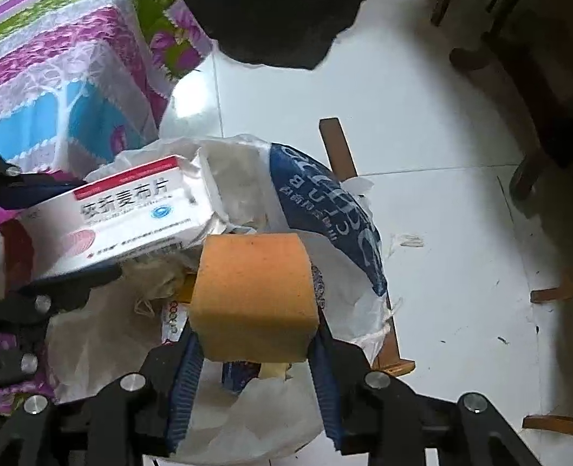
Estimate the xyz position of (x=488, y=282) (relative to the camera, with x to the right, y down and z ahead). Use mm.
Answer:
(531, 126, 746)

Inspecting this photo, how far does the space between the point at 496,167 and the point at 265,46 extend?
790 mm

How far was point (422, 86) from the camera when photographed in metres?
0.927

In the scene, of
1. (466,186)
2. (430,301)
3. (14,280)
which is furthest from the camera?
(466,186)

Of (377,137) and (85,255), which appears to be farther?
(377,137)

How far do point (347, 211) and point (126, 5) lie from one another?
354mm

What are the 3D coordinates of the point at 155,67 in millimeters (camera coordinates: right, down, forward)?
(-210, -275, 466)

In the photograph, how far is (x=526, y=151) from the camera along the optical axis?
891mm

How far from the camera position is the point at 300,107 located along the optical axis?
855mm

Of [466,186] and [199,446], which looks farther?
[466,186]

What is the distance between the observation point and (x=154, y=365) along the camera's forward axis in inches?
3.17

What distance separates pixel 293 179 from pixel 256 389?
183mm

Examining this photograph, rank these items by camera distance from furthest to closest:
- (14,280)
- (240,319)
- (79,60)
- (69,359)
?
(79,60) → (69,359) → (14,280) → (240,319)

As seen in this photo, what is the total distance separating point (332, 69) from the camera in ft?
2.999

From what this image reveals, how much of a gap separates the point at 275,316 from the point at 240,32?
1.008 m

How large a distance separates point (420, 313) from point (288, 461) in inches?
17.50

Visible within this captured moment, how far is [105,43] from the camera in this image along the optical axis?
257 millimetres

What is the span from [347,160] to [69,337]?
486mm

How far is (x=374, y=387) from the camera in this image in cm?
7.2

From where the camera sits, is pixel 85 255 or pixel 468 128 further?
pixel 468 128

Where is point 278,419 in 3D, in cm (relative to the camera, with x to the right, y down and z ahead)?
(-0.4, 13.2, 20.9)

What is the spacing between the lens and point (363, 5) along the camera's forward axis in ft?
3.457

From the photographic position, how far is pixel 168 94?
0.525m
